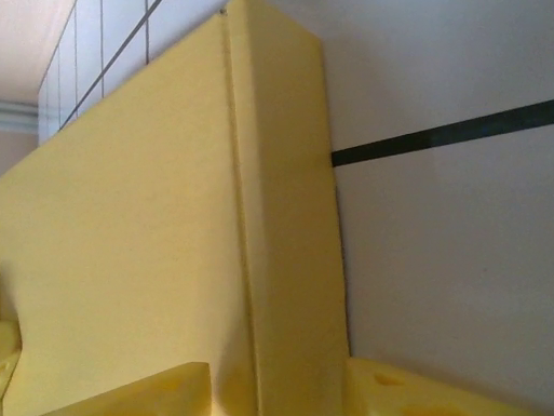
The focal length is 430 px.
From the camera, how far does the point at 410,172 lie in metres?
0.093

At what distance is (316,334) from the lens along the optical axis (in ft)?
0.314

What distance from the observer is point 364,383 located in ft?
0.254

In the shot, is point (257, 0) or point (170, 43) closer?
point (257, 0)

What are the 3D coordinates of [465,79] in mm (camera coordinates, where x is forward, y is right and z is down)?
(83, 36, -25)

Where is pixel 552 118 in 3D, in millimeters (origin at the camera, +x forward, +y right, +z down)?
(71, 45, -15)

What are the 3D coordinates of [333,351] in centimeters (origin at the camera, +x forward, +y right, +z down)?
(9.9, 1.3, 3.4)

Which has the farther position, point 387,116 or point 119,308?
point 119,308

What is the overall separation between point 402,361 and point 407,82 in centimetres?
6.1

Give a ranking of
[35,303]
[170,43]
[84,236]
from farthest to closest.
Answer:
[170,43] → [35,303] → [84,236]

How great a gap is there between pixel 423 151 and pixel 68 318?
0.141 metres

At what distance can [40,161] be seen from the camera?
7.33 inches

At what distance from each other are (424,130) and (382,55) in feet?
0.073

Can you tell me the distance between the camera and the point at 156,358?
0.378 ft

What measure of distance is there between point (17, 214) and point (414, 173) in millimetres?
192

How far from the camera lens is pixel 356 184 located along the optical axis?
106 mm

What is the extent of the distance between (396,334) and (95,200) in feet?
0.354

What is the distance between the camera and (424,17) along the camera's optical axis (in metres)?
0.091

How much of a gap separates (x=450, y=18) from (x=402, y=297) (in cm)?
5.8

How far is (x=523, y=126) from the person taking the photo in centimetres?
7.5

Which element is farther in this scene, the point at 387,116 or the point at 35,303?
the point at 35,303

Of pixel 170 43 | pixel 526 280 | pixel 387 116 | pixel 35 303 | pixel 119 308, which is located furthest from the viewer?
pixel 170 43

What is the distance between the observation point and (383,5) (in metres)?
0.100
